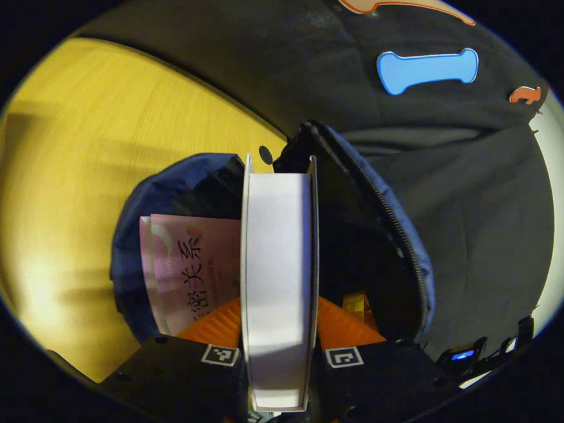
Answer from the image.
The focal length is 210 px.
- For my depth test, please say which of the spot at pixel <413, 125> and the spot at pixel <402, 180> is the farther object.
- The spot at pixel <402, 180>.
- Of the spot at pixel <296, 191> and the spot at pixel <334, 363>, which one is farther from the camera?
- The spot at pixel <296, 191>.
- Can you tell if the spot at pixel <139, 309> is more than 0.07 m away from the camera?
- Yes.
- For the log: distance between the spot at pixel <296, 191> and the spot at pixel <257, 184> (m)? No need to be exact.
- 0.02 m.
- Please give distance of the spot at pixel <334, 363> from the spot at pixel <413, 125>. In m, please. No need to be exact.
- 0.39 m.
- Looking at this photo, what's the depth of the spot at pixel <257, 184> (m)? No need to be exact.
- 0.11 m.
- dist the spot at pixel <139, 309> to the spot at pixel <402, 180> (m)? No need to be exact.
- 0.52 m.
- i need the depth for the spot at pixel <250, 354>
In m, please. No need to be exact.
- 0.08 m.
